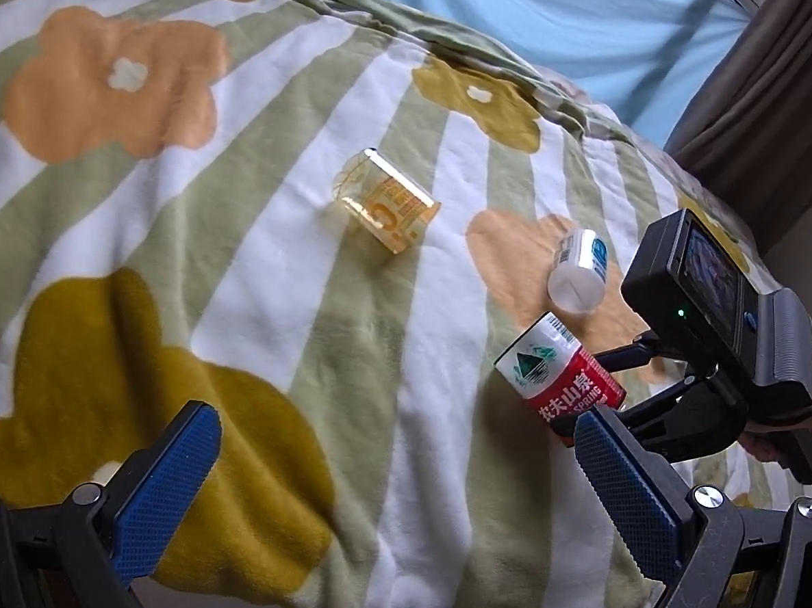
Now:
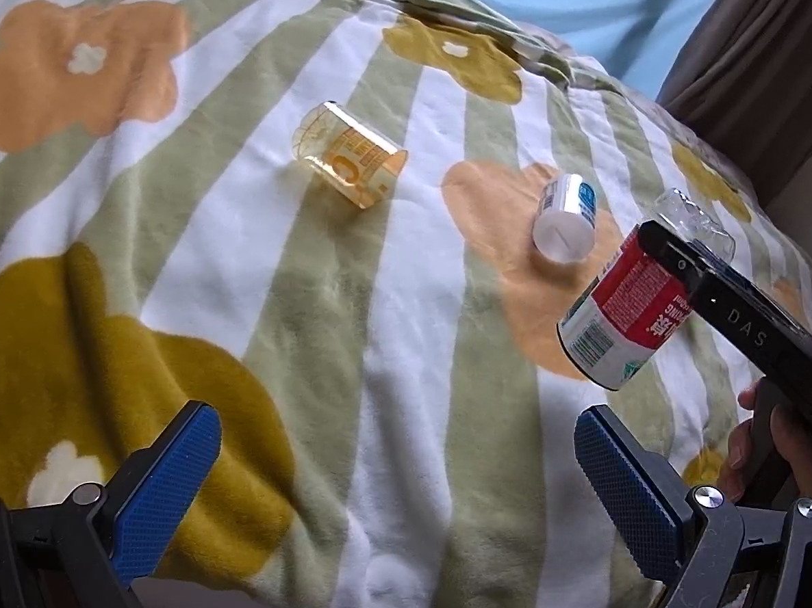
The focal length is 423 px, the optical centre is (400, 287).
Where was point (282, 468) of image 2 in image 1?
[323, 494]
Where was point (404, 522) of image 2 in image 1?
[428, 546]
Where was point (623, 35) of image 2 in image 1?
[636, 83]
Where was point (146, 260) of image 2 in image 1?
[193, 291]
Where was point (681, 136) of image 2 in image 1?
[687, 186]
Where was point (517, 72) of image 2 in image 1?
[537, 120]
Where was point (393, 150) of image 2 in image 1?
[430, 202]
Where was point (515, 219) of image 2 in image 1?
[531, 269]
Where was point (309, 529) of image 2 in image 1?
[345, 550]
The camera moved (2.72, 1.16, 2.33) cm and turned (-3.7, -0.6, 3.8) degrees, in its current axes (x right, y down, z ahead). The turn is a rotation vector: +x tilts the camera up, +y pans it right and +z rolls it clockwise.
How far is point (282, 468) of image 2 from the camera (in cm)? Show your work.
Same point in image 1: (323, 494)
Lens distortion: too large to triangulate
Depth ≈ 19.8 cm
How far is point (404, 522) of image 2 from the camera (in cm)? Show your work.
Same point in image 1: (428, 546)
Lens distortion: too large to triangulate
Depth ≈ 21.1 cm
